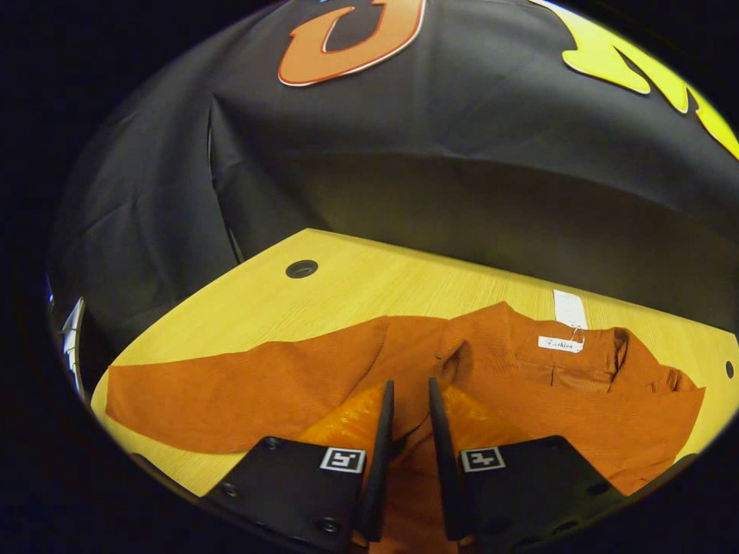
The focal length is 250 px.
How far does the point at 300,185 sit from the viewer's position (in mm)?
440

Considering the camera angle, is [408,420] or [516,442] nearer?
[516,442]

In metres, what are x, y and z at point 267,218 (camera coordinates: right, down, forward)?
(-0.254, -0.159, 0.559)

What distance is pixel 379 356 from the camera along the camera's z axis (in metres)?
0.24

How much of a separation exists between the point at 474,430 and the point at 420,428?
0.10 m

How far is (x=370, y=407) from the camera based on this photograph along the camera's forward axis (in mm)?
111

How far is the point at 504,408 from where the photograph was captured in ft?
0.53

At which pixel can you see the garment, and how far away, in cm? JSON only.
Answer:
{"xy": [503, 370], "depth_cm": 20.0}

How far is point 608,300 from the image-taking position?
0.820 ft

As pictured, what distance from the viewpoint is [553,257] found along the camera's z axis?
28.2 cm

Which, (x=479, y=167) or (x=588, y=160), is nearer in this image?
(x=588, y=160)

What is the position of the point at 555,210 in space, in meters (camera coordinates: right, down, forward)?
(0.222, -0.096, 0.231)

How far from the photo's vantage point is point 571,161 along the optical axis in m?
0.18

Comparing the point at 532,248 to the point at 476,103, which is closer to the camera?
the point at 476,103

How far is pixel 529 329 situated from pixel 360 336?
195 mm

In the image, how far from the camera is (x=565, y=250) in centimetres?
26.1

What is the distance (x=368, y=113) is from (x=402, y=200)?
15.7 centimetres

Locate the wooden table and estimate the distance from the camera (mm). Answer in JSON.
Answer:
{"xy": [379, 285], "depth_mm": 354}

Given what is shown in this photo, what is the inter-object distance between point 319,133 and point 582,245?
42.9 cm
